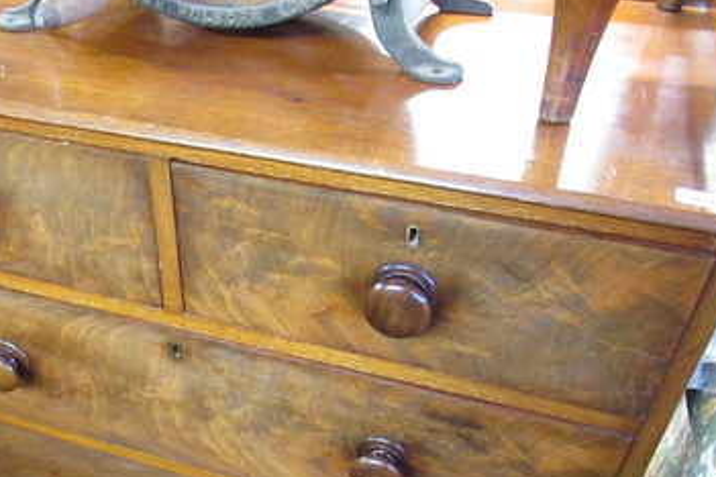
The wooden drawer knob at x=400, y=300 is how far from the turned table leg at x=578, y=31? A rough figure will do. Say it as you would aloud. Twenty-seven centimetres.
If you stretched a string from the drawer front at x=253, y=414 straight to point x=286, y=298, how long would it be? A rough figure will do. Say it as you would aloud. Seventeen centimetres.
quick check: the turned table leg at x=578, y=31 or the drawer front at x=253, y=414 closer to cam? The turned table leg.
Is point x=645, y=349 located more distant from the camera compared to point x=19, y=210? No.
